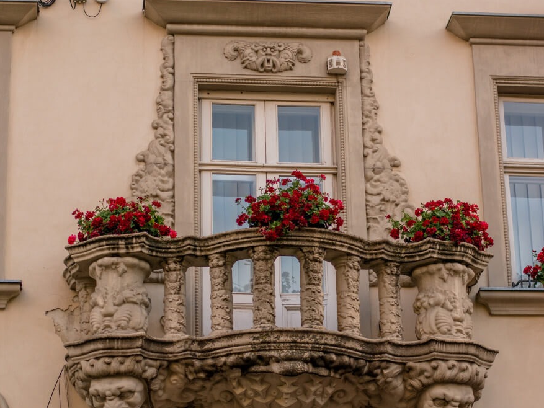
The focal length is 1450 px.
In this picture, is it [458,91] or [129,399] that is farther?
[458,91]

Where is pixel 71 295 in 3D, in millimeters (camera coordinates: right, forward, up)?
(-1557, 11197, -709)

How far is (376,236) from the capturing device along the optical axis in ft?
37.9

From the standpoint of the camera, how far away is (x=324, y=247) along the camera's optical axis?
34.7 feet

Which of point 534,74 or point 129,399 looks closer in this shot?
point 129,399

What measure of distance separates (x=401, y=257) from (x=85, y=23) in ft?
11.1

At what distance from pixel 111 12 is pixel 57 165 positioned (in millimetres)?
1450

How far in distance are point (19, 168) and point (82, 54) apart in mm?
1137

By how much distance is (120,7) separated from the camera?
39.9 ft

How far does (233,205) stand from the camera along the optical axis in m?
11.8

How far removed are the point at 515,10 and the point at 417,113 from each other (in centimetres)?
135

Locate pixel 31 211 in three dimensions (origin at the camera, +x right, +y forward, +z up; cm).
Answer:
(-190, 1144, -6)

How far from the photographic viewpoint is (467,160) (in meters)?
12.0

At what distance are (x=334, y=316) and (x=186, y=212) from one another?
1.43 meters

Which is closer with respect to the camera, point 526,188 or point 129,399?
point 129,399

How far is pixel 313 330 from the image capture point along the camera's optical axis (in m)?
10.3

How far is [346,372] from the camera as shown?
1050 cm

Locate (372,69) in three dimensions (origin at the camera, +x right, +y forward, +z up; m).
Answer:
(0.84, 12.19, 1.13)

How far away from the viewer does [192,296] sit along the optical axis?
36.9 ft

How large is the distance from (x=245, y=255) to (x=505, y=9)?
3.54 meters

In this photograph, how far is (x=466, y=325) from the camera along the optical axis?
10.8 m
